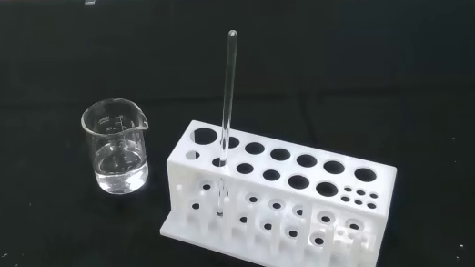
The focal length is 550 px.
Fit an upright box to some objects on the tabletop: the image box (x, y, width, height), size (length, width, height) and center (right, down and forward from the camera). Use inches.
1. glass beaker: [81, 98, 67, 96], [2.7, 2.6, 3.9], [-5.6, 0.7, 25.8] in

